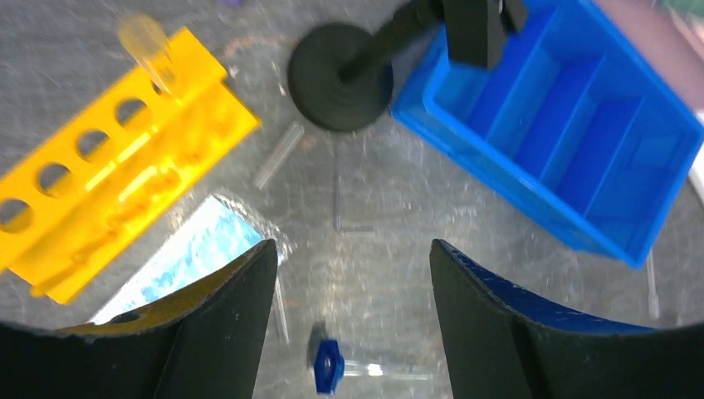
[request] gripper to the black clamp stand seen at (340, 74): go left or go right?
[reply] left
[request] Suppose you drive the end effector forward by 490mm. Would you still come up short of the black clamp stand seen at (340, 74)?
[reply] no
